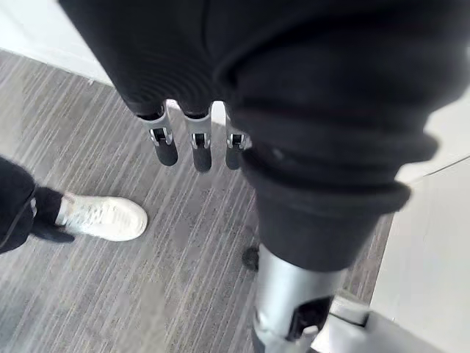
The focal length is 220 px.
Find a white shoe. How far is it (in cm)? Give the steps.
Position in the image: (110, 218)
Opposite edges: (98, 237), (106, 197)
Size in pixels = sqrt((106 - 98)^2 + (237 - 197)^2) = 41 px
Actual size ≈ 9.9 cm
Distance = focal length * actual size / size in pixels = 220 * 9.9 / 41 = 53.1 cm
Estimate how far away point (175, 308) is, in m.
0.542
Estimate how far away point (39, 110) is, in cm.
67.7
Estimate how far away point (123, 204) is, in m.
0.572
